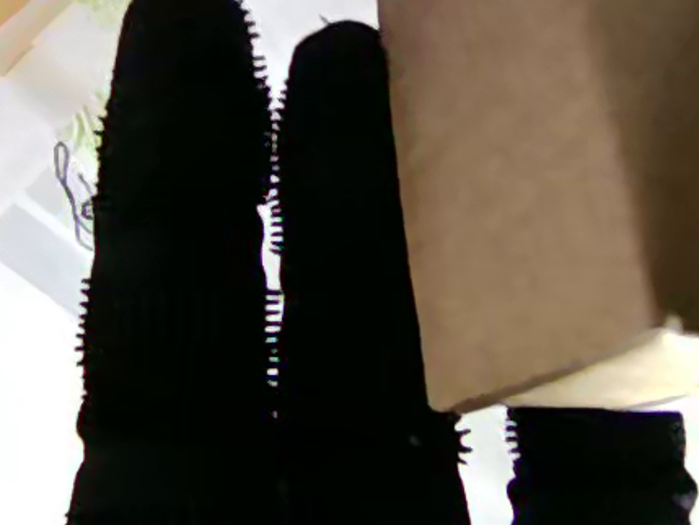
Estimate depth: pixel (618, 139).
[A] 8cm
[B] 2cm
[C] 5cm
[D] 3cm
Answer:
A
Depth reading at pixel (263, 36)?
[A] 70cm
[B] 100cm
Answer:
A
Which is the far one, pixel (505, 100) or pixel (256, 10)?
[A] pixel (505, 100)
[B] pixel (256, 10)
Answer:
B
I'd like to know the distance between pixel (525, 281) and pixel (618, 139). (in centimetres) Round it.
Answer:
2cm
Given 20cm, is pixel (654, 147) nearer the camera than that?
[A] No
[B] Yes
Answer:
B
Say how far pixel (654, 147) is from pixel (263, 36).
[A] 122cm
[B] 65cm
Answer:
B
